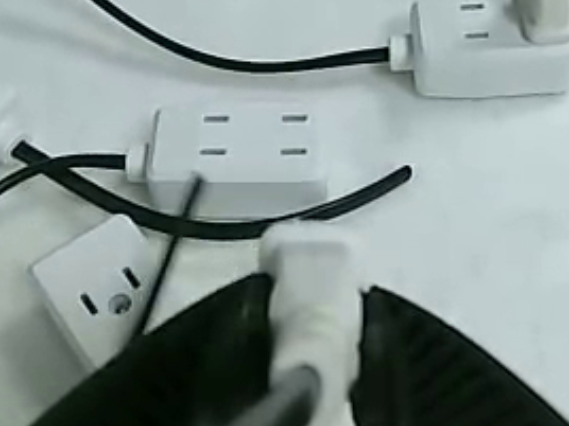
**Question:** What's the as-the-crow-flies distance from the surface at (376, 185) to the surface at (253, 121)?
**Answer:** 3.9 cm

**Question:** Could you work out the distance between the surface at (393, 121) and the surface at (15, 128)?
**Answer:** 11.3 cm

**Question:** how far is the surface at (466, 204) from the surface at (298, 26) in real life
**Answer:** 8.5 cm

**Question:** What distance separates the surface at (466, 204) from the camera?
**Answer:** 26.8 cm

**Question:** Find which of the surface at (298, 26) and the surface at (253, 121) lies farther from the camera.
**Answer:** The surface at (298, 26)

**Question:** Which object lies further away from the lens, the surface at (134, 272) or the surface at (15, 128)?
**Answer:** The surface at (15, 128)

